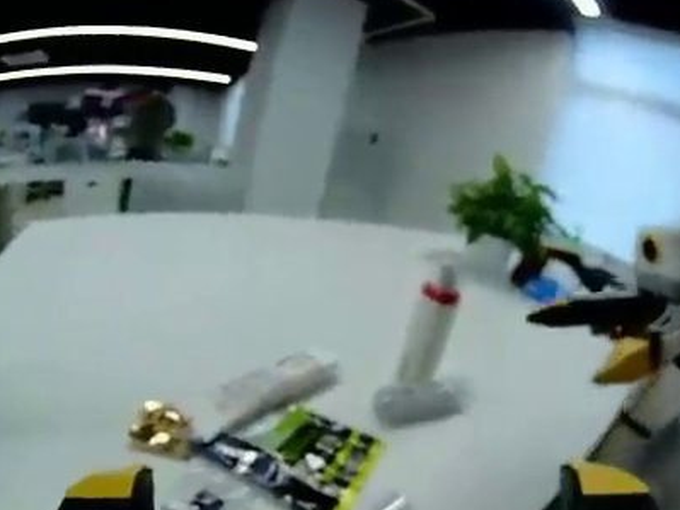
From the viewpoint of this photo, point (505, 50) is 92 inches away.
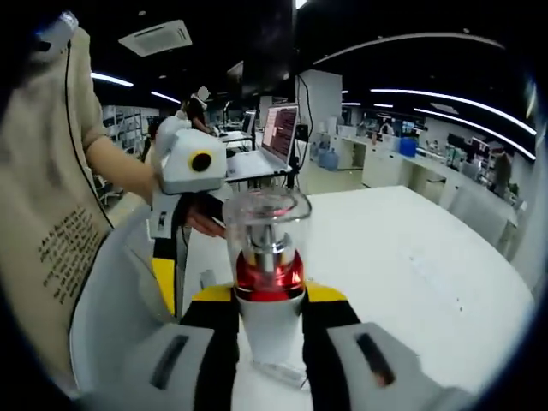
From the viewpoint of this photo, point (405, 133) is 145 inches away.
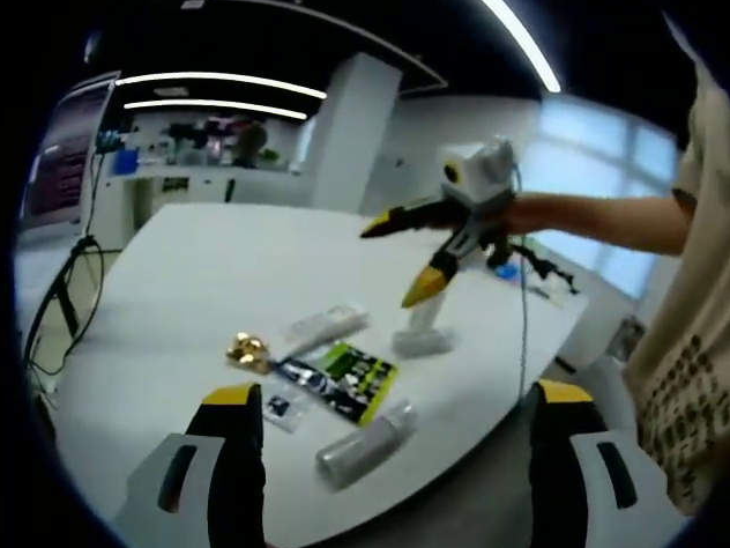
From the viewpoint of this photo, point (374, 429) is 8 inches away.
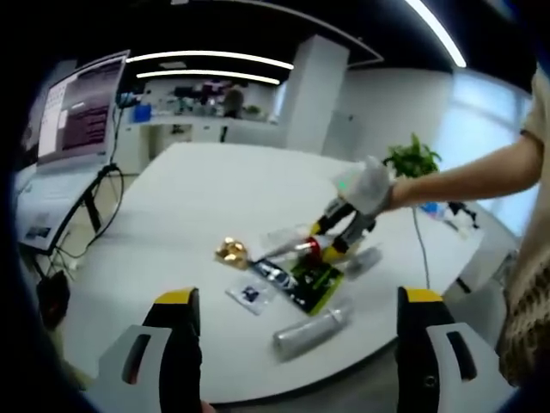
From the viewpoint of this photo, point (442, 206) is 30 inches away.
